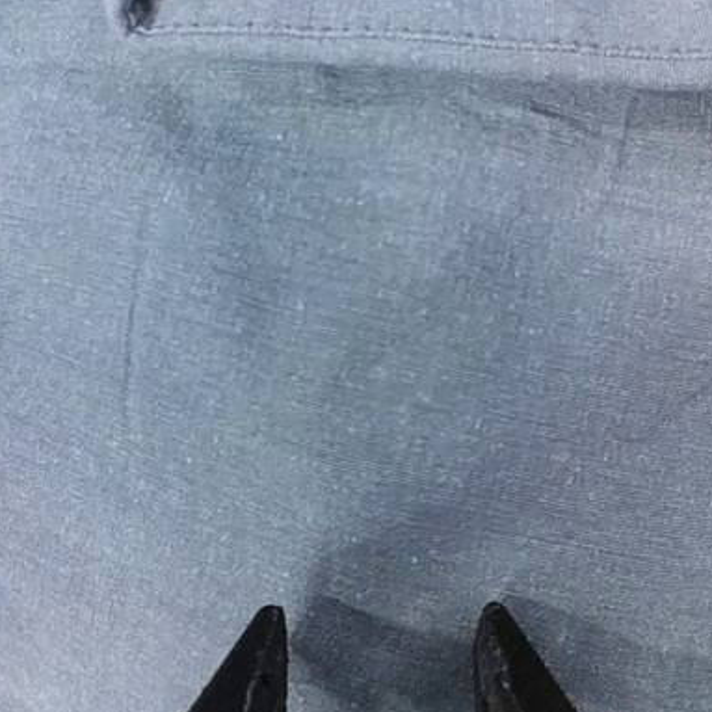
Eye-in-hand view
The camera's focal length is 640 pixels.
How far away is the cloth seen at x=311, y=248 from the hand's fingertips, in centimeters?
6.5

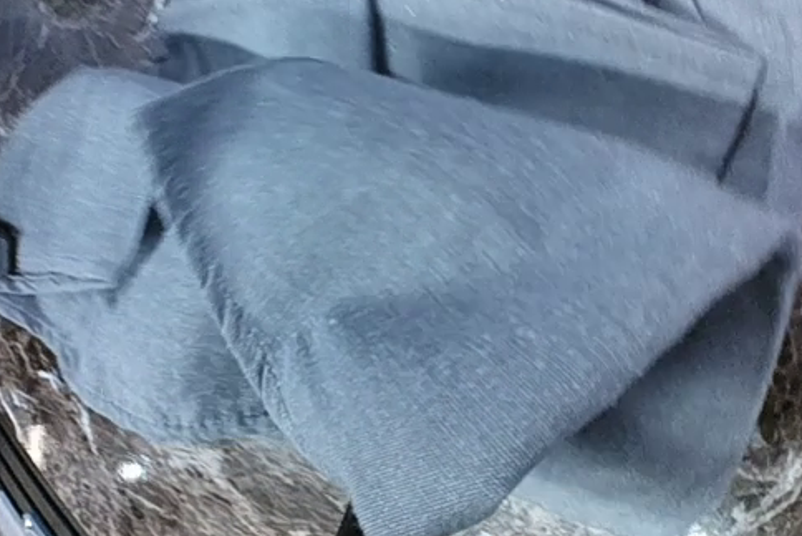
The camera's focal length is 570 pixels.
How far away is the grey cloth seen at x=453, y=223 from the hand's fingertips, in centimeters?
5.0

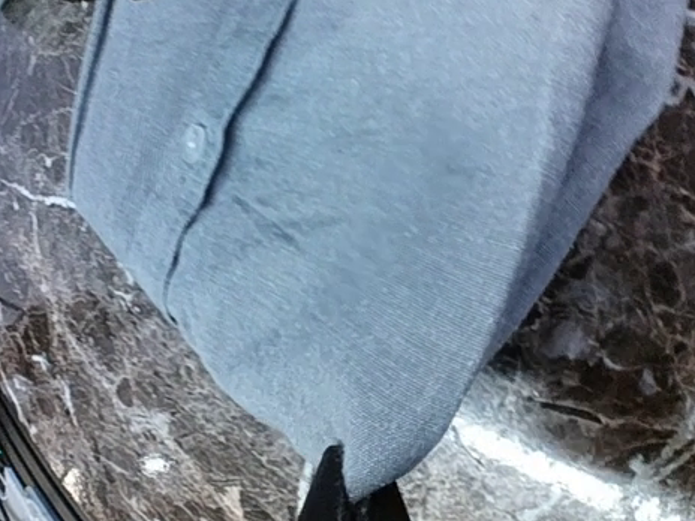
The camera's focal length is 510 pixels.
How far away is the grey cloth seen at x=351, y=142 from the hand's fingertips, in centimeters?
8.7

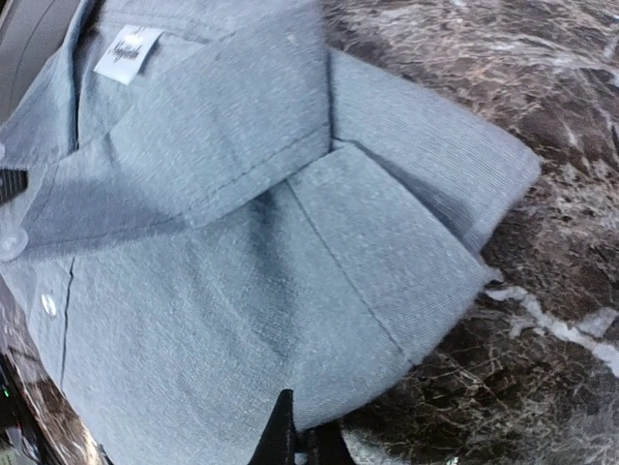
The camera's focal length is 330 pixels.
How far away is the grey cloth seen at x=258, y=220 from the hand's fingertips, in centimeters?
5.8

